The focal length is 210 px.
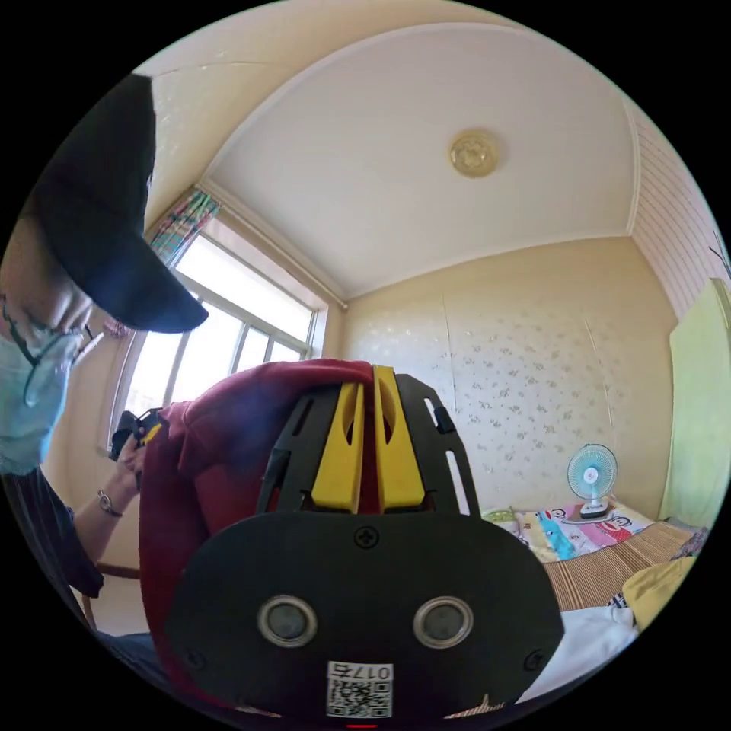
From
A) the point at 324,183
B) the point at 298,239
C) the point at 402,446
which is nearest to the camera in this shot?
the point at 402,446

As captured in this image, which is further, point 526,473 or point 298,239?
point 298,239

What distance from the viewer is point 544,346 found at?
5.288 ft

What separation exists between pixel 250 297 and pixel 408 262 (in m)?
2.149

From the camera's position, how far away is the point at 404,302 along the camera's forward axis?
2743 millimetres

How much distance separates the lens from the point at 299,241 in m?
2.458

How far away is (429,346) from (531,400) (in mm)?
1229

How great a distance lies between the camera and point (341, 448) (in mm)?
74

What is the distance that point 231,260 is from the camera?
2.212 meters

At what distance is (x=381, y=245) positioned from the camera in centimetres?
242.2

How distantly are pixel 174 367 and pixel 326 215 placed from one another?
7.514ft

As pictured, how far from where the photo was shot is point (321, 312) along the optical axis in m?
3.187

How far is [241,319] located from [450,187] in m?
2.684

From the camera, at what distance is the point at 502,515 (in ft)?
4.018

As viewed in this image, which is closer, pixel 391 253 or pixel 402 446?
pixel 402 446

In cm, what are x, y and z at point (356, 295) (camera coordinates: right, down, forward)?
(-12.4, -123.7, 334.0)

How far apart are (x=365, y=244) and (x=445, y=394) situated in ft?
6.715

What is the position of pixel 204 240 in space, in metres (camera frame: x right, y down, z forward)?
(-1.976, -1.623, 1.884)

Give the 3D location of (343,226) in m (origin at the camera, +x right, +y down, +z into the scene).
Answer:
(-0.257, -1.746, 2.213)

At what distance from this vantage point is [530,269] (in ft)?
5.940

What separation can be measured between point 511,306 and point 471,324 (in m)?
0.485

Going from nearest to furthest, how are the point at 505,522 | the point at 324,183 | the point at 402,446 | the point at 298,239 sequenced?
the point at 402,446, the point at 505,522, the point at 324,183, the point at 298,239

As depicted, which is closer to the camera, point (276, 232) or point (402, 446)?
point (402, 446)
